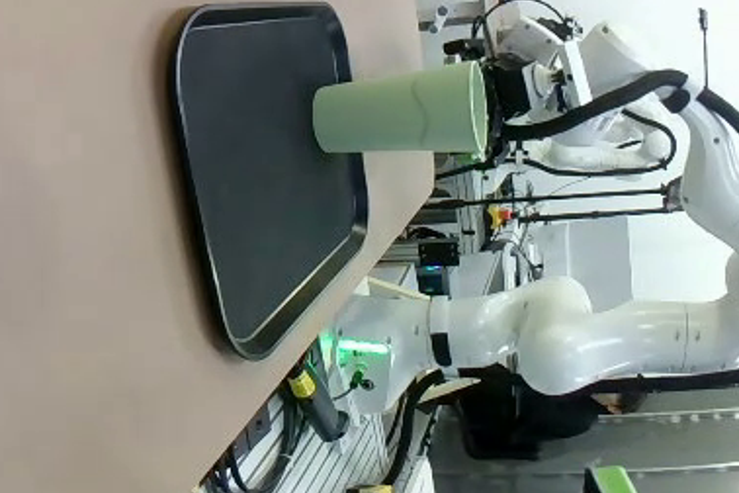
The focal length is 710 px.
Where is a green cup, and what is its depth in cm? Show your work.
Pixel: (431, 110)
Edges: (400, 75), (400, 149)
Size in the image = 149 − 75 = 74 px
True size ≈ 6.9 cm
Distance from the camera = focal length × true size / size in the image = 710 × 6.9 / 74 = 66.2 cm
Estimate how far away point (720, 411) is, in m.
4.056
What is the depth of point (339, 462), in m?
1.088
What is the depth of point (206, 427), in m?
0.463
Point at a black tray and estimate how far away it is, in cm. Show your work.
Pixel: (278, 206)
Edges: (248, 4), (294, 322)
Size in the image = √((294 − 248)² + (322 − 4)²) = 321 px
True size ≈ 26.4 cm
Distance from the camera = focal length × true size / size in the image = 710 × 26.4 / 321 = 58.4 cm
